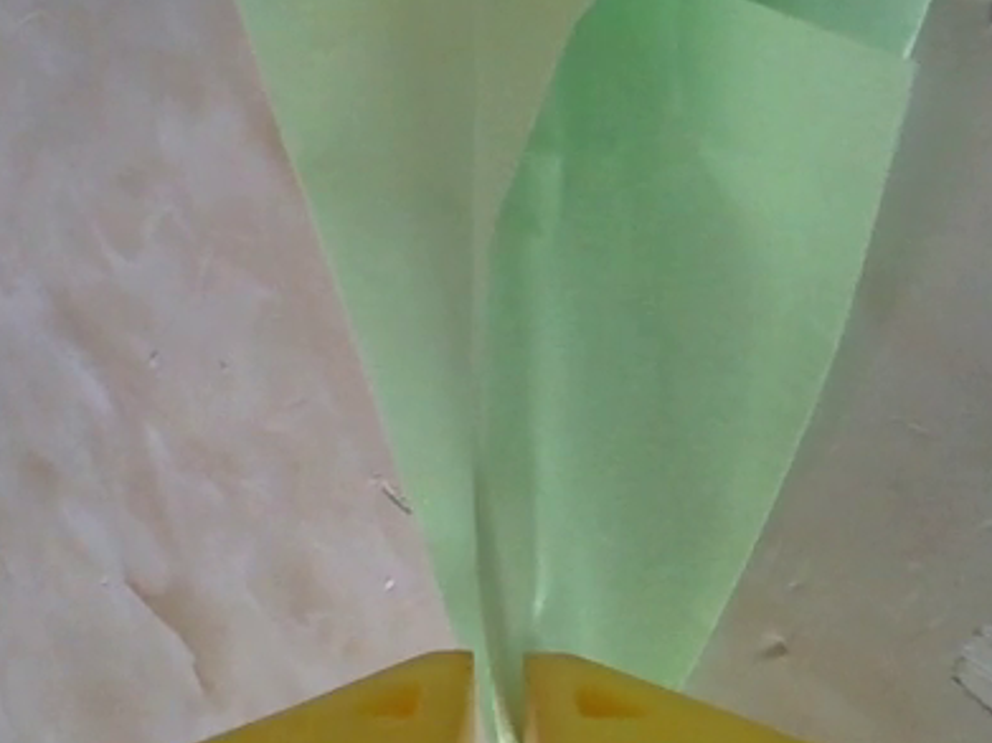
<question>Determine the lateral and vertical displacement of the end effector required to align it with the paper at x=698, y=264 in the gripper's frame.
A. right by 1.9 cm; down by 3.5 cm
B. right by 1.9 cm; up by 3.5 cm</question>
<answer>B.</answer>
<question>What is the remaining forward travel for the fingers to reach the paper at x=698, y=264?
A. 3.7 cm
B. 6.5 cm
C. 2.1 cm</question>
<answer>C.</answer>
